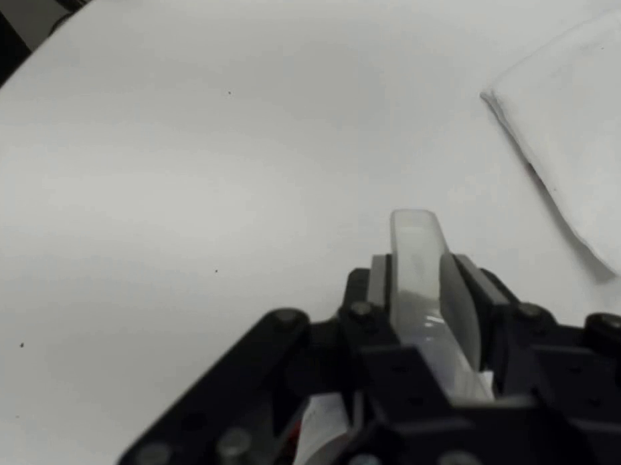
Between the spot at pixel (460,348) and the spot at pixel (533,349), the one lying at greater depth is the spot at pixel (460,348).
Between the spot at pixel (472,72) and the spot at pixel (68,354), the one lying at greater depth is the spot at pixel (472,72).
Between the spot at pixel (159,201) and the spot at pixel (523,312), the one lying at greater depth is the spot at pixel (159,201).
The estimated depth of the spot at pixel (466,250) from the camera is 14.1 inches.
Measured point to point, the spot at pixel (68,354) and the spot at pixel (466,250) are 10.9 inches apart.
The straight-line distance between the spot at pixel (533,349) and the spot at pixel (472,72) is 12.7 inches.
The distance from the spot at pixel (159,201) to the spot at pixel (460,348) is 9.4 inches.
